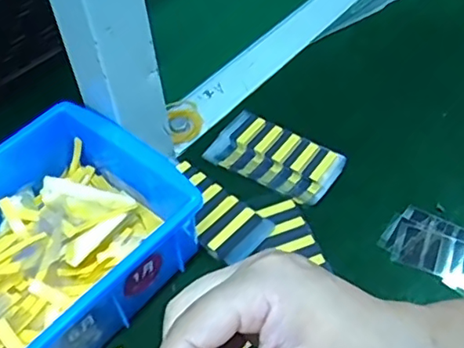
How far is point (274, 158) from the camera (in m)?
0.429
